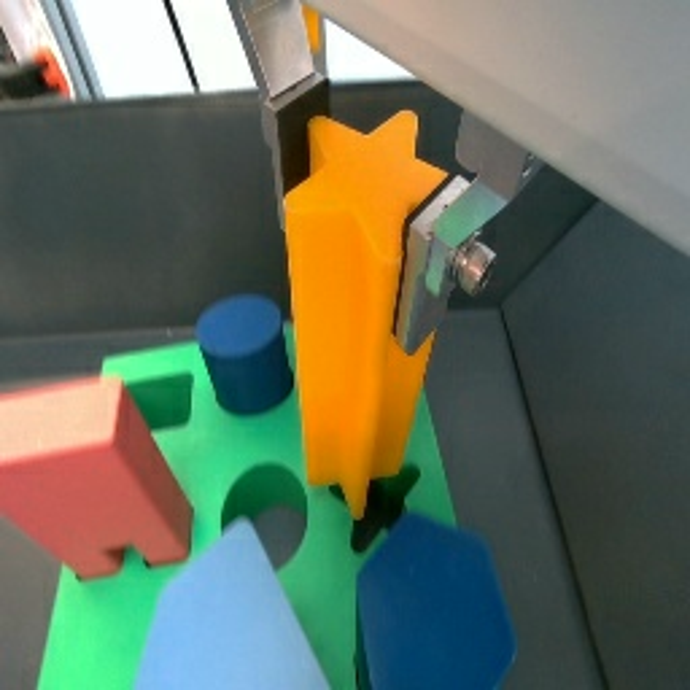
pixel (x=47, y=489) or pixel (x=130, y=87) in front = pixel (x=47, y=489)
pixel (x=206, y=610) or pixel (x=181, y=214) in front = pixel (x=206, y=610)
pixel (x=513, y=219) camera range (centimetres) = 34.6
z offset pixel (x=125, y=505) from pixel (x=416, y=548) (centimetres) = 5.3
